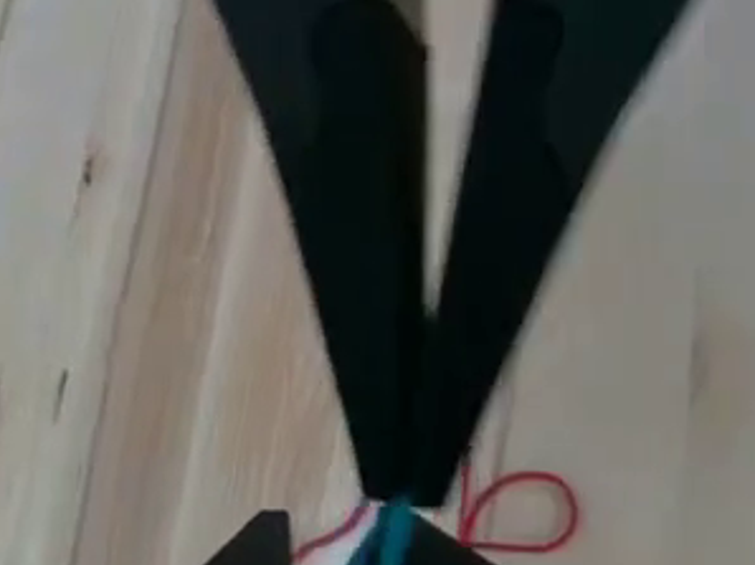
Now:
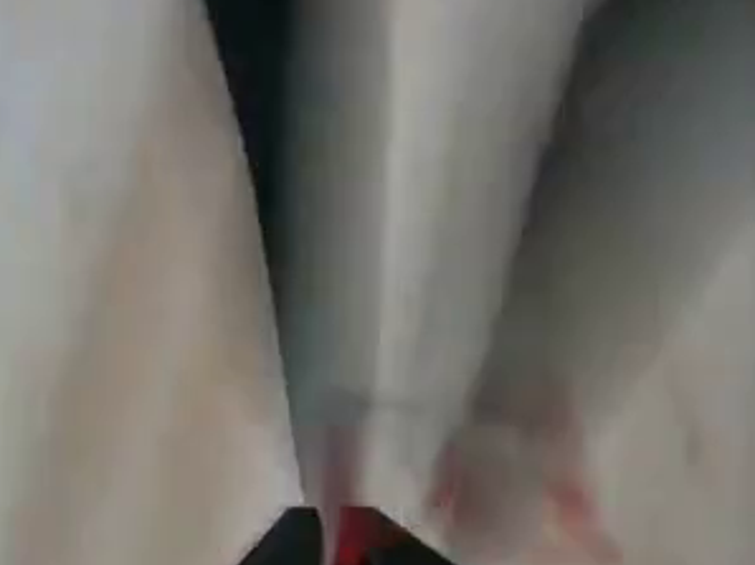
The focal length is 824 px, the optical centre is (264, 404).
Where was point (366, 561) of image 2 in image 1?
on the gripper
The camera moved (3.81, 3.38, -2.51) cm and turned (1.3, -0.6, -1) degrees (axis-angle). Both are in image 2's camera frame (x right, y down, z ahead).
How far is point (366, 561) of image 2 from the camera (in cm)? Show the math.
Same point in image 1: it moves with the camera, so can't triangulate
Depth by eye ≈ 8.9 cm
